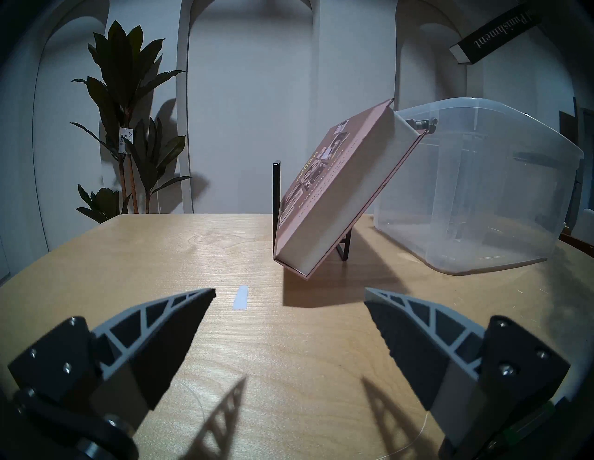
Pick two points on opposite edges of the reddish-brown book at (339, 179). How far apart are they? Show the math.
Real size ≈ 16.3 cm
Edges: (276, 261), (393, 111)
Size in pixels = √((393 − 276)² + (261 − 111)²) = 190 px
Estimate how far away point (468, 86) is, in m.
1.482
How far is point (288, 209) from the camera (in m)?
0.302
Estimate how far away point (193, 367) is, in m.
0.157
